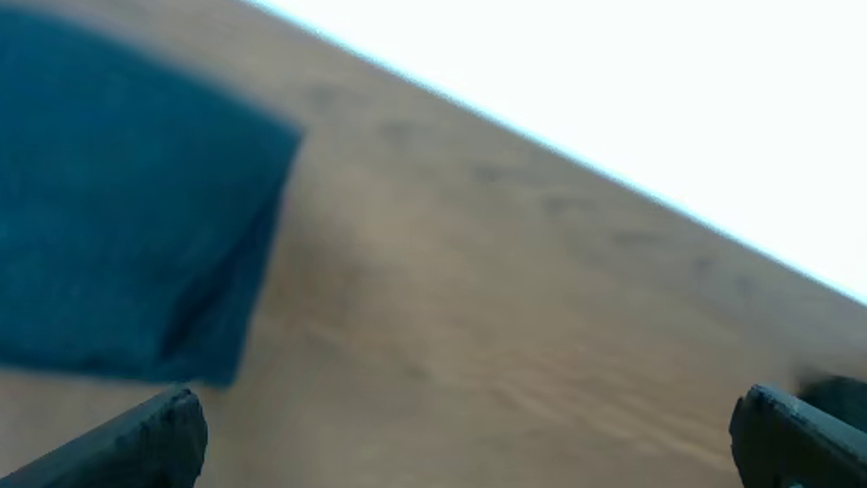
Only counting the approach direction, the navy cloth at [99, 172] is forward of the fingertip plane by twelve inches.
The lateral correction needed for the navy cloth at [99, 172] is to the left.
